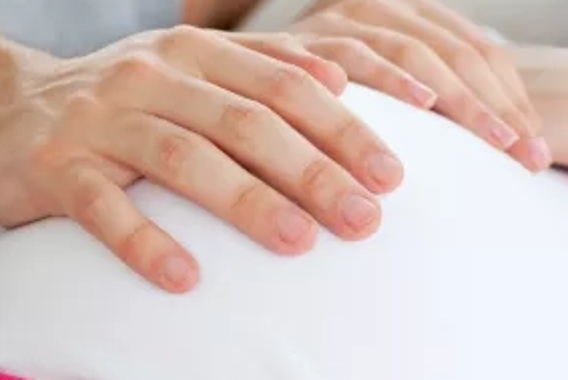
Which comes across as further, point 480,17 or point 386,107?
point 480,17

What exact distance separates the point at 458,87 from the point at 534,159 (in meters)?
0.06

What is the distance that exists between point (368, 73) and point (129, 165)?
0.53 feet

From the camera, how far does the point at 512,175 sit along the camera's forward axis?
77 cm

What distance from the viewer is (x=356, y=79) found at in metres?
0.81

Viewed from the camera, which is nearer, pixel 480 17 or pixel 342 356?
pixel 342 356

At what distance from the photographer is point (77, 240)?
72 cm

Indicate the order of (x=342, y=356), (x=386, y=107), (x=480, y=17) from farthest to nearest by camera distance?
(x=480, y=17) → (x=386, y=107) → (x=342, y=356)

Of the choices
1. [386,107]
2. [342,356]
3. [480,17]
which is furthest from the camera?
[480,17]

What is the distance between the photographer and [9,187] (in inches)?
30.0

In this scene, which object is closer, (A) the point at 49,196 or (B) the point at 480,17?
(A) the point at 49,196

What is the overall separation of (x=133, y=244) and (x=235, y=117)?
88 mm

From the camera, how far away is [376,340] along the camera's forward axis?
656 mm

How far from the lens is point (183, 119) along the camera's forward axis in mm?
729

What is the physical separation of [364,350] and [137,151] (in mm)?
165

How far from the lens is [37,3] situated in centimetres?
119

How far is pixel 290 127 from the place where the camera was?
72 cm

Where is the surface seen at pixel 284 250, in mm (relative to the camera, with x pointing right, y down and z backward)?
(0, 30, -681)

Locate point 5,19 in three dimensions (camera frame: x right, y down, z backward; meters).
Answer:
(-0.23, -0.14, -1.15)

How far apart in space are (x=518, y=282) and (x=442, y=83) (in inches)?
6.4

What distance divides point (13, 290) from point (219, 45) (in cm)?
17

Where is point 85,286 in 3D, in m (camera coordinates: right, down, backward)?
(-0.10, 0.05, -0.69)

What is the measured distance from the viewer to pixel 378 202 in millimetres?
700
